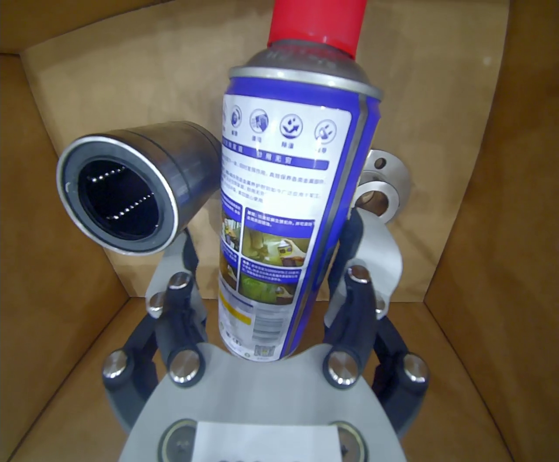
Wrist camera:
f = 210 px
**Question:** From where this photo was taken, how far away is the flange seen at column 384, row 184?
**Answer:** Measured from the camera, the flange seen at column 384, row 184 is 0.118 metres away.

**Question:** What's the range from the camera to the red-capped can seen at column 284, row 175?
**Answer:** The red-capped can seen at column 284, row 175 is at a depth of 0.071 metres.

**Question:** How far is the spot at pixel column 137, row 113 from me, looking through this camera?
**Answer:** The camera's distance to the spot at pixel column 137, row 113 comes out to 0.124 metres.

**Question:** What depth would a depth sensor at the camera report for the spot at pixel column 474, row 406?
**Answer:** Looking through the camera, the spot at pixel column 474, row 406 is about 0.107 metres away.

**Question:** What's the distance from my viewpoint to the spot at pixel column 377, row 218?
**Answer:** The distance from the camera to the spot at pixel column 377, row 218 is 0.099 metres.

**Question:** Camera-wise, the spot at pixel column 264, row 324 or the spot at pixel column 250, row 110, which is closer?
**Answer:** Between the spot at pixel column 264, row 324 and the spot at pixel column 250, row 110, the one that comes first in depth is the spot at pixel column 250, row 110.

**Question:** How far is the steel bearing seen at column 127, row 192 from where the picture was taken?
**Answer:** Looking through the camera, the steel bearing seen at column 127, row 192 is about 0.094 metres away.

